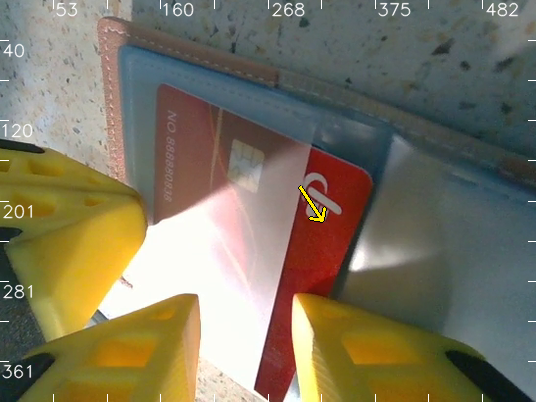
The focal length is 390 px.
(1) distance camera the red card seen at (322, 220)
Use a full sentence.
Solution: The red card seen at (322, 220) is at a depth of 8.1cm.
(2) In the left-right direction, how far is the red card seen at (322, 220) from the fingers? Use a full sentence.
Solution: The horizontal offset in the image from the tool tip to the red card seen at (322, 220) is 1.6cm to the right.
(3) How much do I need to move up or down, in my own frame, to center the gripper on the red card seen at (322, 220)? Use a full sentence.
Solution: In the end effector's frame, the red card seen at (322, 220)'s up/down displacement from the approach line is 2.7cm up.
